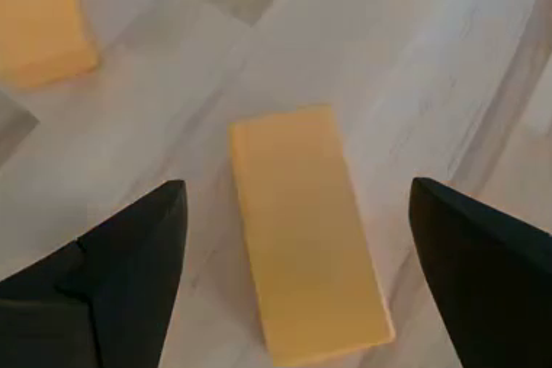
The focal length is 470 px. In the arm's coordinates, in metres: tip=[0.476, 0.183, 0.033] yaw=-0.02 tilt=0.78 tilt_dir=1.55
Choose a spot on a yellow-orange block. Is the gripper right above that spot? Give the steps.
Yellow-orange block: pixel (304, 246)
Where the gripper would land: (301, 206)
Error right in the image ≈ 0.000 m
Error up in the image ≈ -0.010 m
Image right, in the arm's axes = (cos(yaw), sin(yaw)) = (cos(-0.02), sin(-0.02)) = (1.000, -0.020)
Image up, in the arm's axes = (-sin(yaw), cos(yaw)) = (0.020, 1.000)
Move = error right * image right + error up * image up = 0.000 * (1.000, -0.020) + (-0.010) * (0.020, 1.000) = (0.000, -0.010) m
Target = tip + move = (0.476, 0.183) + (0.000, -0.010) = (0.476, 0.173) m
Length of the move = sqrt(0.000^2 + (-0.010)^2) = 0.010 m
Lined up (within 0.02 m)? 0.010 < 0.02, so yes
